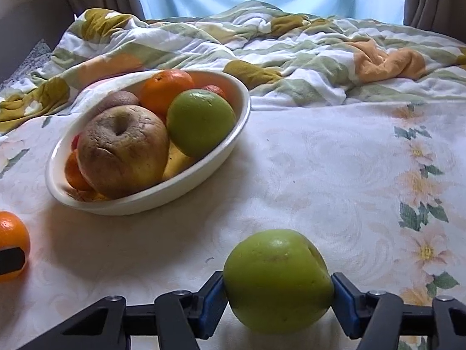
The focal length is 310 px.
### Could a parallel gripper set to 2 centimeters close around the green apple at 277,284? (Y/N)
N.

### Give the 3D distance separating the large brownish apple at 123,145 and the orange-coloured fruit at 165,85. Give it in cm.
10 centimeters.

